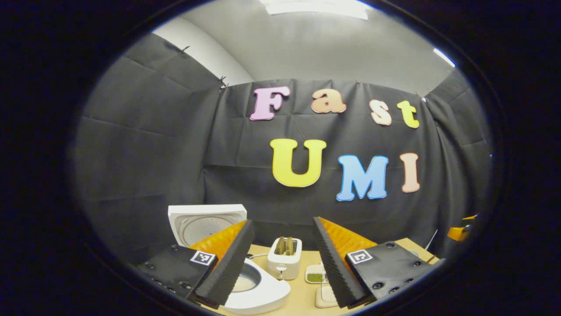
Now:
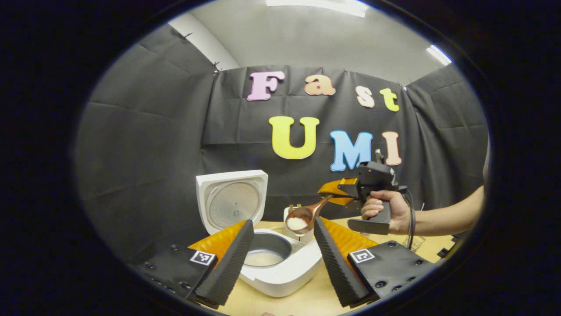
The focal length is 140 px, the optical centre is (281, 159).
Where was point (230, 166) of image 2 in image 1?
[229, 189]
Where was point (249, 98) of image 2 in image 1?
[251, 117]
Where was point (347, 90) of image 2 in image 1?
[359, 105]
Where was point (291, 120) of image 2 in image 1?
[294, 143]
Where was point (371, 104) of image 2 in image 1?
[388, 121]
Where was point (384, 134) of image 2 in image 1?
[402, 157]
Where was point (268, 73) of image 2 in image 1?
[272, 89]
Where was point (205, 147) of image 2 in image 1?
[207, 167]
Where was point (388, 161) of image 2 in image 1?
[405, 188]
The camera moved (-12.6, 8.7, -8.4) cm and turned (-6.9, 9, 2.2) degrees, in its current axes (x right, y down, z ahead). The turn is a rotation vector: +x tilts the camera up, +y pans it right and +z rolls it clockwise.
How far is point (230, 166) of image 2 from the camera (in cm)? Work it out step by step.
In image 1: (229, 189)
Lens distortion: too large to triangulate
Depth by eye ~ 93.7 cm
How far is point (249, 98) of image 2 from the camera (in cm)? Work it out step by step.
In image 1: (251, 117)
Lens distortion: too large to triangulate
Depth by eye ~ 97.0 cm
